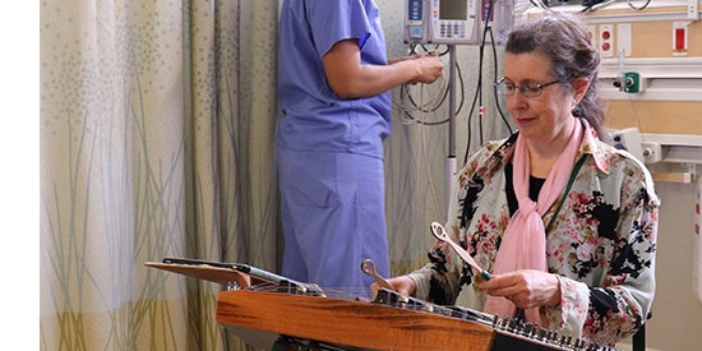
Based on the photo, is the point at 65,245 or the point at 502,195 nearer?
the point at 502,195

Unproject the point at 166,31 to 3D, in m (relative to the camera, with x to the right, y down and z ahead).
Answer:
(-0.51, -0.40, 3.14)

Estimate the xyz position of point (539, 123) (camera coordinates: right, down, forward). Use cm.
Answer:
(36, -10, 209)

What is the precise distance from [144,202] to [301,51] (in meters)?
0.61

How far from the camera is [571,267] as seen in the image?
6.67ft

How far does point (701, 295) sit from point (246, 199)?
1523mm

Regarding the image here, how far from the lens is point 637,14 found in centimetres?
367

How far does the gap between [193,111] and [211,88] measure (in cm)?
9

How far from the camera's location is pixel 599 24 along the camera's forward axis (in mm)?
3784

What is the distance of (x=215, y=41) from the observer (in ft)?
10.8

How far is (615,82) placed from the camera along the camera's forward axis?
372cm

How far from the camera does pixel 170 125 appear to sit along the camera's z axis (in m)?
3.17

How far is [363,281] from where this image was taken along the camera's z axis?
10.2 feet

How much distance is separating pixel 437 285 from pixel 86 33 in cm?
129

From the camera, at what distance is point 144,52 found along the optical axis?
3.14 meters

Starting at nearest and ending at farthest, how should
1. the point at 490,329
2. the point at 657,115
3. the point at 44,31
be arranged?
the point at 490,329 < the point at 44,31 < the point at 657,115

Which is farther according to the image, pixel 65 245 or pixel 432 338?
pixel 65 245

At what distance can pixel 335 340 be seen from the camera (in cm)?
155

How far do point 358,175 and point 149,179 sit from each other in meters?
0.59

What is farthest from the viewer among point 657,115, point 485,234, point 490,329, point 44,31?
point 657,115

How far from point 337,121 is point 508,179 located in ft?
3.20

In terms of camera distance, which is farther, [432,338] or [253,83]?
[253,83]

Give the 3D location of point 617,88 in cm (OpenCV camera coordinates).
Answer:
(91, -30, 372)
